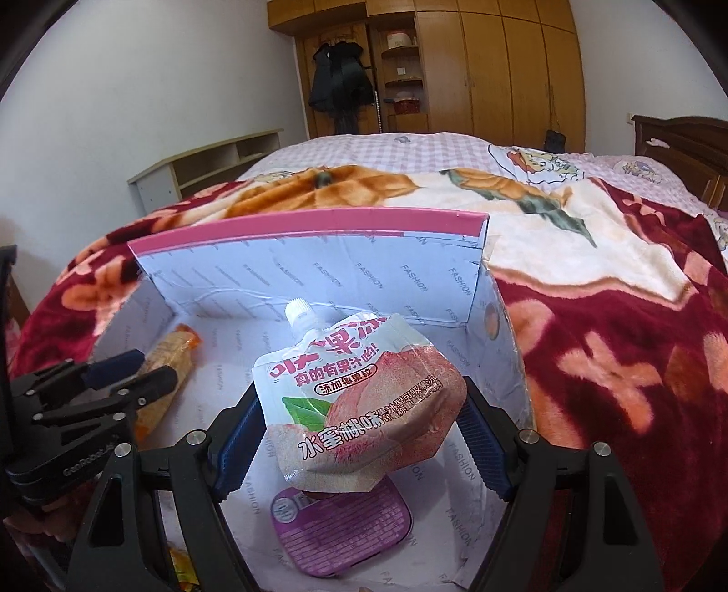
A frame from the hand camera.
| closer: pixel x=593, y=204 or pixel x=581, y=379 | pixel x=581, y=379 |
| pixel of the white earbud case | not visible |
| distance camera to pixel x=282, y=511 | 3.8 inches |
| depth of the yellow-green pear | yellow-green pear not visible |
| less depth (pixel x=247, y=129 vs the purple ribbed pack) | the purple ribbed pack |
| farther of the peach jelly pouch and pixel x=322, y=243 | pixel x=322, y=243 |
